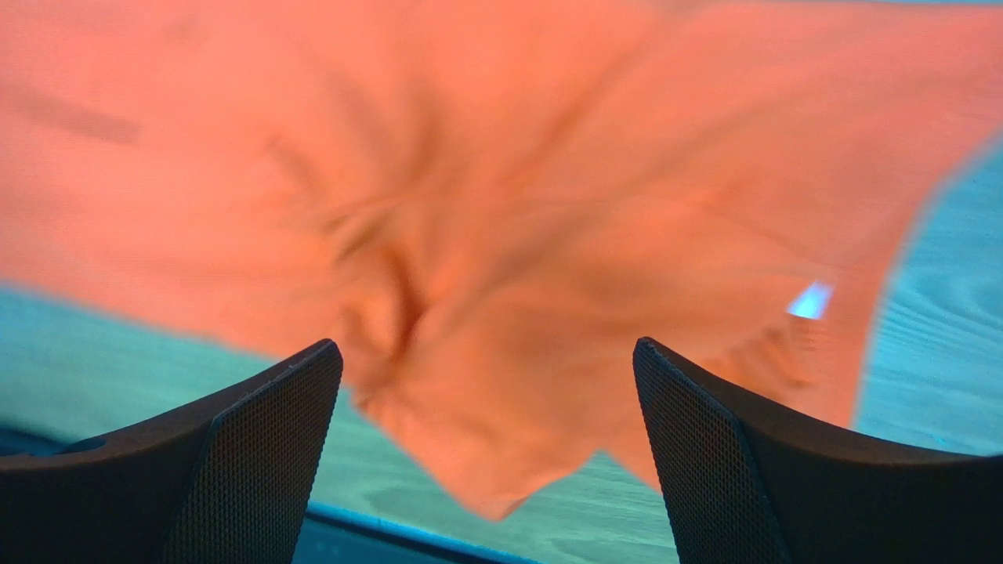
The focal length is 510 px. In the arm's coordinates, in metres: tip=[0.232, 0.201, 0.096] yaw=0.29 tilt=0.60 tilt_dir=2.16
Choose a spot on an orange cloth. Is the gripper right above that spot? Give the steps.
Orange cloth: pixel (482, 186)
Spot straight below the gripper: (531, 275)
Gap right in the image: about -0.022 m
Gap up in the image: about 0.040 m
Image right, in the arm's axes = (cos(yaw), sin(yaw)) = (cos(0.29), sin(0.29)) = (0.958, 0.286)
Image up, in the arm's axes = (-sin(yaw), cos(yaw)) = (-0.286, 0.958)
Move = gap right * image right + gap up * image up = -0.022 * (0.958, 0.286) + 0.040 * (-0.286, 0.958) = (-0.033, 0.032) m
Target = tip + move = (0.232, 0.201) + (-0.033, 0.032) = (0.199, 0.233) m
Length of the move = sqrt((-0.033)^2 + 0.032^2) = 0.046 m
Lined up (within 0.02 m)? 0.046 >= 0.02, so no
